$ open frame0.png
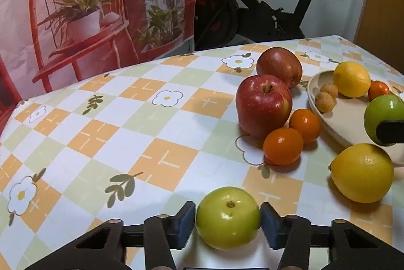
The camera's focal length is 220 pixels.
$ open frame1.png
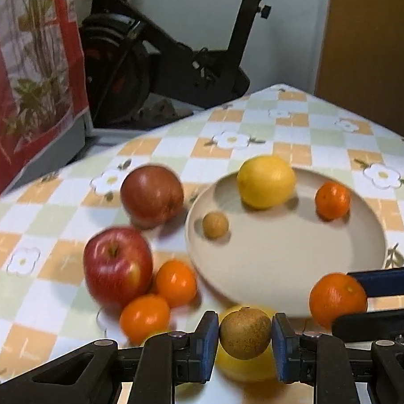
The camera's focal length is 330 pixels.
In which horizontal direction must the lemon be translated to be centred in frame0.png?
Left.
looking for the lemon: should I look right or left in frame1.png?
Right.
